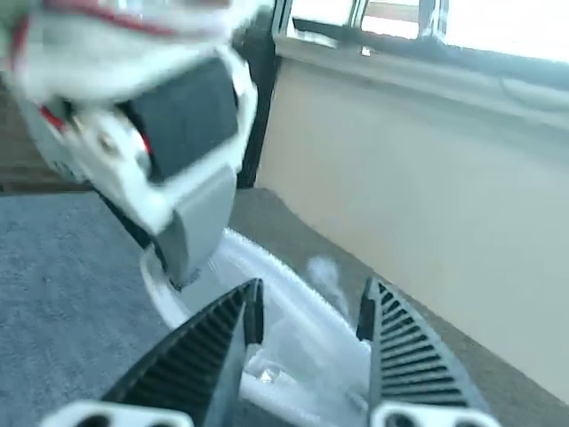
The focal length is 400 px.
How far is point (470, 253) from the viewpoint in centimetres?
46.6

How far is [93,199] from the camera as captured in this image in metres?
0.58

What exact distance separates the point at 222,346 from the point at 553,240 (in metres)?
0.41

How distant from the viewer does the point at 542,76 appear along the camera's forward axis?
0.37 meters

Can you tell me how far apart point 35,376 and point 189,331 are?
267 millimetres

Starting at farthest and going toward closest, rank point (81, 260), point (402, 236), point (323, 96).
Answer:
1. point (323, 96)
2. point (402, 236)
3. point (81, 260)

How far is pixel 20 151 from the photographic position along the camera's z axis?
0.58 m

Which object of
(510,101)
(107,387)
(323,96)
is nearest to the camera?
(107,387)

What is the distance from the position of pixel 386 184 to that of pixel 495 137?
5.99 inches

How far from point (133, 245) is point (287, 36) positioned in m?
0.40

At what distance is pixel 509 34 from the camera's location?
2.431 ft

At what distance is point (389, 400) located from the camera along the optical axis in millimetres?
79

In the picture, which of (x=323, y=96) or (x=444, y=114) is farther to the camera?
(x=323, y=96)

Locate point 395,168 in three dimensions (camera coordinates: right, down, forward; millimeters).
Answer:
(134, -60, 534)

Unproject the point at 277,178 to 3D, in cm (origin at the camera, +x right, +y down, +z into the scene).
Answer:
(-3.1, -6.5, 72.7)

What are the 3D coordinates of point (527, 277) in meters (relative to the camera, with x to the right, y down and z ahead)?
(0.244, 0.067, 0.422)

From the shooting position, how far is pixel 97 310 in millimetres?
368

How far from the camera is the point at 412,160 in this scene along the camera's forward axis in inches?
20.18

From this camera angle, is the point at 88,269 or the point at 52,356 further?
the point at 88,269

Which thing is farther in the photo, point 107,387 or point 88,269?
point 88,269

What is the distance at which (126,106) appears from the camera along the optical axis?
0.12 metres

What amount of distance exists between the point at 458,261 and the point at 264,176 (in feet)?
1.30

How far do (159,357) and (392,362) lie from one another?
0.169ft
